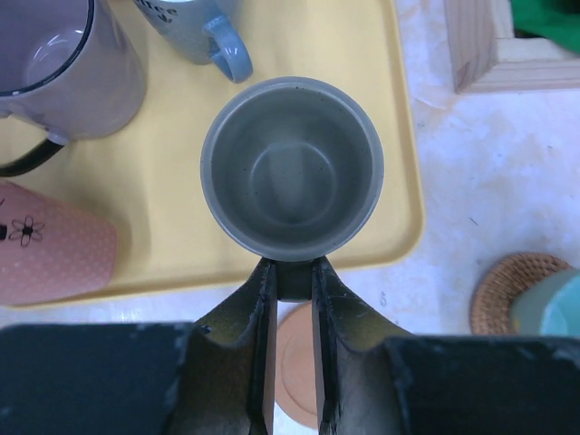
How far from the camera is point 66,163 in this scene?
9.70 inches

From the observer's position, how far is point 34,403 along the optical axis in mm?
30

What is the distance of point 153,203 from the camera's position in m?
0.248

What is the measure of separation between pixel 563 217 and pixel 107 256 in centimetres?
32.6

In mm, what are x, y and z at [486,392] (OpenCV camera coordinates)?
(17, 15, 30)

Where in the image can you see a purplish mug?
(54, 68)

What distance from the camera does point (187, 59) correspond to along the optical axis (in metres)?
0.250

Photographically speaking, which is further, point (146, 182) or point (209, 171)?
point (146, 182)

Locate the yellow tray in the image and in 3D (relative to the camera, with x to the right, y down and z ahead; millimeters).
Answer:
(163, 208), at (-92, -7, 249)

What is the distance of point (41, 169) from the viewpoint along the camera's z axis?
0.803 feet

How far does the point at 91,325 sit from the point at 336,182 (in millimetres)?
122

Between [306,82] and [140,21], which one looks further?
[140,21]

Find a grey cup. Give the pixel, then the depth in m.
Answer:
[290,168], 0.152 m

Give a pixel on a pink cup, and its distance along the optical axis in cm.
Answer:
[50,254], 18.1 cm

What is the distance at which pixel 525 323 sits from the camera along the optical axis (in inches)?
8.35

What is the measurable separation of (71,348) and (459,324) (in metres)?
0.275

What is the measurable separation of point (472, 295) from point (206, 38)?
0.252 metres

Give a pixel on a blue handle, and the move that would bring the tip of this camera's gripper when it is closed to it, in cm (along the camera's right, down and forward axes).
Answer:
[233, 53], offset (-3.4, -10.9, 4.1)

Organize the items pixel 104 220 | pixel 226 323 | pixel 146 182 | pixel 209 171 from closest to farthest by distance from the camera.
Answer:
pixel 226 323 → pixel 209 171 → pixel 104 220 → pixel 146 182

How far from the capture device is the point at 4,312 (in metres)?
0.239

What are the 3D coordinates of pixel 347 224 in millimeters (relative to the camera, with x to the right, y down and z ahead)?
(19, 2, 129)

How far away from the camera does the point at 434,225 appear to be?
26.3 cm
